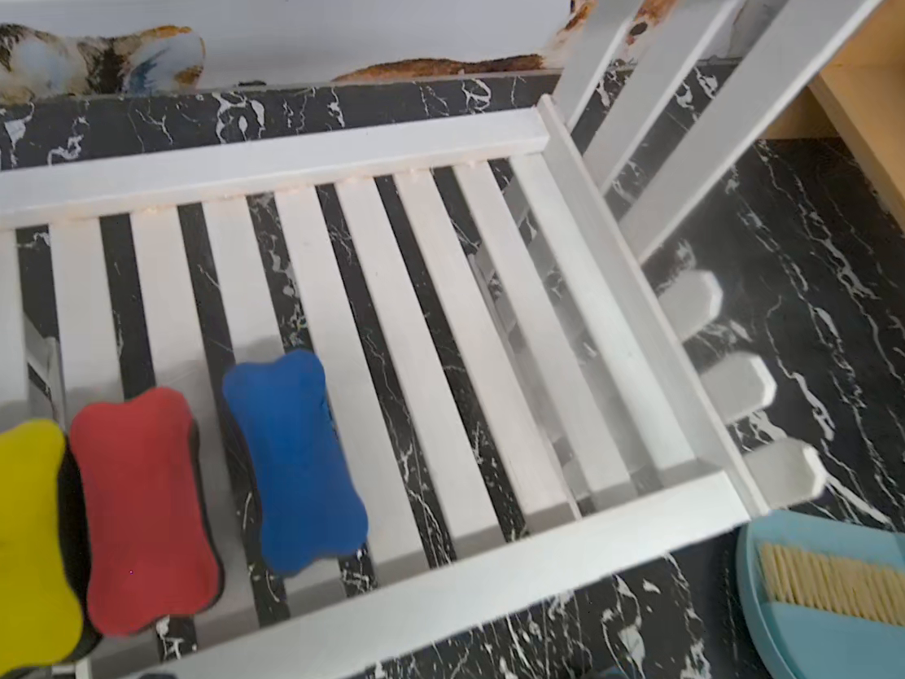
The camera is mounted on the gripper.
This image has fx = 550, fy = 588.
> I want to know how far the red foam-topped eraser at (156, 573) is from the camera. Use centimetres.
approx. 16.4 centimetres
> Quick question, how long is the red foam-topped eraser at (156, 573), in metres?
approx. 0.066 metres
